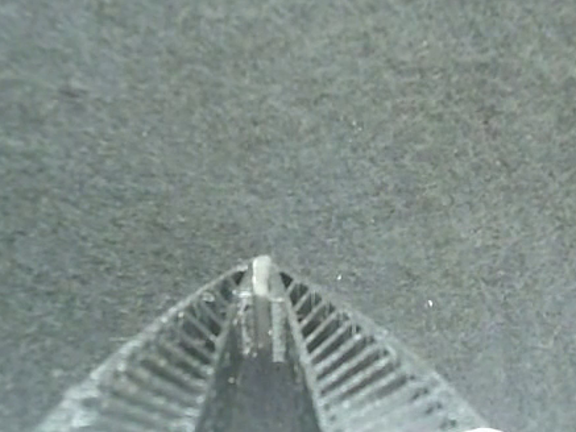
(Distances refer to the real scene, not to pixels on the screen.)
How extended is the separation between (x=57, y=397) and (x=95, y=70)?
2.63 inches

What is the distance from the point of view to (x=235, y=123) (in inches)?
4.84

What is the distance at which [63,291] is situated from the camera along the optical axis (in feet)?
0.41

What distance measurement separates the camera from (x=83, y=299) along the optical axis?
125 millimetres

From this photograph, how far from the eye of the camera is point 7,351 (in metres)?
0.13

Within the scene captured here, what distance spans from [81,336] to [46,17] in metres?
0.06

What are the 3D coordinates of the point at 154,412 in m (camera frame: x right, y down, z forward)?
(-0.019, 0.028, 0.087)

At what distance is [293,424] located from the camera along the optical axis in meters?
0.13

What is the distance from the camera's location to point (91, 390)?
3.56 inches

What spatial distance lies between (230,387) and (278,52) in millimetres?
66

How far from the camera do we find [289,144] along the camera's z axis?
12.3 centimetres

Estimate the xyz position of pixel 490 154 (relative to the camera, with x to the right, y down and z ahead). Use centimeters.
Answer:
(4.3, -1.3, 12.4)

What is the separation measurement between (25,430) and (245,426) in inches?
1.76

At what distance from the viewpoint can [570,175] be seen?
0.407 ft

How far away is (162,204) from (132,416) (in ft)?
0.16

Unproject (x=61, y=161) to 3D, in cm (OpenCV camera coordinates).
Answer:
(-4.5, -1.1, 12.3)

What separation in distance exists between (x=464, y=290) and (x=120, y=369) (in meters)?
0.07

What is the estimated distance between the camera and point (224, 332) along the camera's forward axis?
10.6 cm
